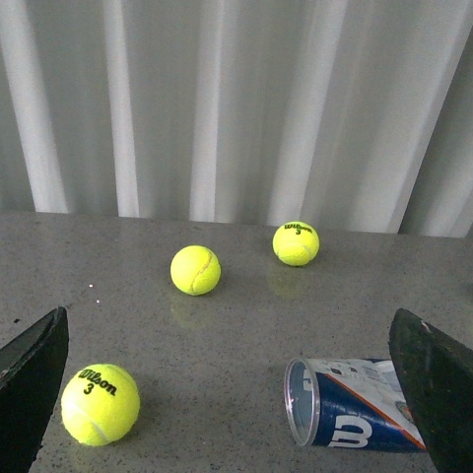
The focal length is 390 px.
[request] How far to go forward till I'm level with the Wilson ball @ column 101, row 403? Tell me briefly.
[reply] 133 mm.
